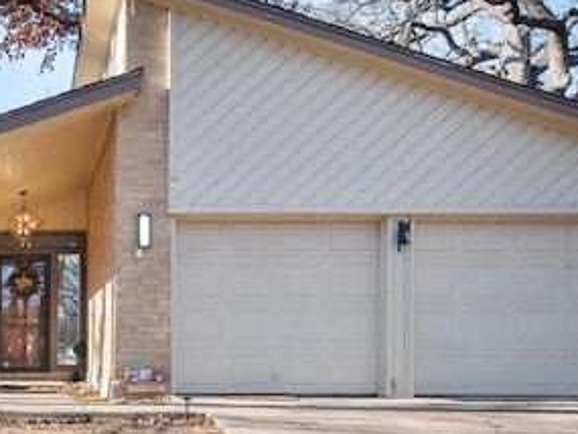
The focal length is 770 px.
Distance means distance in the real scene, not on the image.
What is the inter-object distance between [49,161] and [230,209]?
3248mm

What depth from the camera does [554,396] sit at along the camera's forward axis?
10327 millimetres

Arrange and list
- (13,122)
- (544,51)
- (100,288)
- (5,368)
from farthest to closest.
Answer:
(544,51), (5,368), (100,288), (13,122)

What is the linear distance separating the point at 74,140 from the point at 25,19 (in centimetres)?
659

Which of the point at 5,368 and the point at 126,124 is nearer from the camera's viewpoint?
the point at 126,124

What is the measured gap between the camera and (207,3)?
30.2 feet

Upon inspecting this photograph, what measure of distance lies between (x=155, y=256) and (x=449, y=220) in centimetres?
371

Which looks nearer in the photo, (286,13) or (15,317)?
(286,13)

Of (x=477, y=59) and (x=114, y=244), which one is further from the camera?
(x=477, y=59)

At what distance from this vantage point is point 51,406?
26.9ft

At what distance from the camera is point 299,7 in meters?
16.7

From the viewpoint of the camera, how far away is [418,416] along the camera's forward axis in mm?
8573

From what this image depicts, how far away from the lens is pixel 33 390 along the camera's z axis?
1104 cm

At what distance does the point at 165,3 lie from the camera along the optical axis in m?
9.38

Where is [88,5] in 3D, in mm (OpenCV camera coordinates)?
(-2749, -2910, 10347)

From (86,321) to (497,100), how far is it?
773 centimetres

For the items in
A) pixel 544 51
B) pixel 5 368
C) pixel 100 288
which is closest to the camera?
pixel 100 288

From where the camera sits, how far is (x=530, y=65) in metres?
19.6

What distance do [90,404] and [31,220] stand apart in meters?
5.34

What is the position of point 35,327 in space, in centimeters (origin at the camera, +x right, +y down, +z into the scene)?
(-461, 202, 1355)

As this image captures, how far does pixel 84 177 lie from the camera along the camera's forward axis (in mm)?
13025

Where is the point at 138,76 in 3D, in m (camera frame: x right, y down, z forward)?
(-1.78, -1.67, 9.04)

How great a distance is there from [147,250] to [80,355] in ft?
16.8
